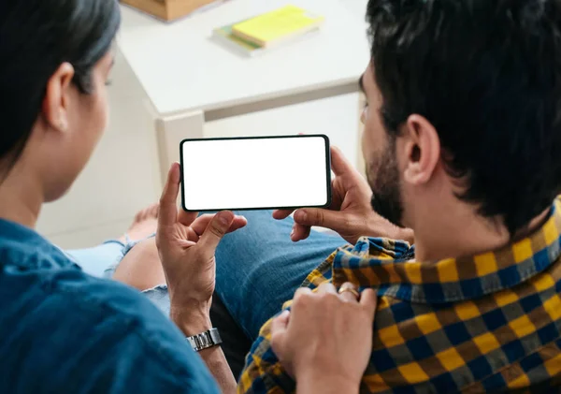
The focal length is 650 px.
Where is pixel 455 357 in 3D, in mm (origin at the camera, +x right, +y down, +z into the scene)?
(171, 156, 631)

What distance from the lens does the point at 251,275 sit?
38.0 inches

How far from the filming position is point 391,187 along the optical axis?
2.32 feet

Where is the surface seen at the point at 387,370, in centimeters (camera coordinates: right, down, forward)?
(11, 18, 66)

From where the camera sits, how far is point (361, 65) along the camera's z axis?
1.21 metres

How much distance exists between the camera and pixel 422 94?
2.02 feet

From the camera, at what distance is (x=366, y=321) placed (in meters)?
0.67

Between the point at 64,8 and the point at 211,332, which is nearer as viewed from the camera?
the point at 64,8

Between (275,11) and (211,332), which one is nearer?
(211,332)

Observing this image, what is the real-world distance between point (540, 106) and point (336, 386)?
327 millimetres

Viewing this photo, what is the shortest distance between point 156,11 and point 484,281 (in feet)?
3.12

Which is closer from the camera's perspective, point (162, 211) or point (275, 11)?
point (162, 211)

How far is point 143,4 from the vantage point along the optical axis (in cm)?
135

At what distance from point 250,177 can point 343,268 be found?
229mm

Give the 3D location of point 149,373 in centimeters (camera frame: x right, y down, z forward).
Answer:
(-10, 14, 50)

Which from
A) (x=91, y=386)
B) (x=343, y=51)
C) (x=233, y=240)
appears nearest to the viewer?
(x=91, y=386)

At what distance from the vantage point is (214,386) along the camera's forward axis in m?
0.53

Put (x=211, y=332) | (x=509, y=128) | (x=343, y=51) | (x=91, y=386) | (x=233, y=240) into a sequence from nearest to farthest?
(x=91, y=386), (x=509, y=128), (x=211, y=332), (x=233, y=240), (x=343, y=51)

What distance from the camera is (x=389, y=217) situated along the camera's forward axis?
737mm

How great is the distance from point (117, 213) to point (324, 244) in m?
0.87

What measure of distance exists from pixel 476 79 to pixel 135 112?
1367mm

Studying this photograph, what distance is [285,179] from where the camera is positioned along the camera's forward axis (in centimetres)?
91

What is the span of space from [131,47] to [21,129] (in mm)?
733
